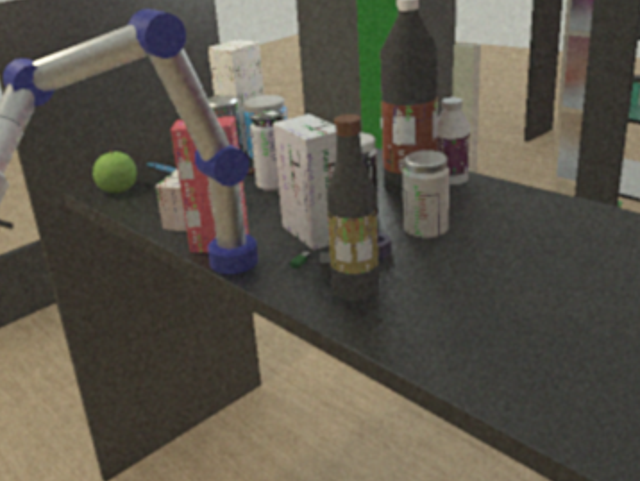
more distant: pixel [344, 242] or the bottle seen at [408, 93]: the bottle seen at [408, 93]
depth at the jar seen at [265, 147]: 119 centimetres
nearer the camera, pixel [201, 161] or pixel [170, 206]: pixel [201, 161]
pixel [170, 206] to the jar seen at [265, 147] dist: 20 centimetres
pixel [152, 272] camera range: 169 centimetres
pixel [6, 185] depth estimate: 80 centimetres
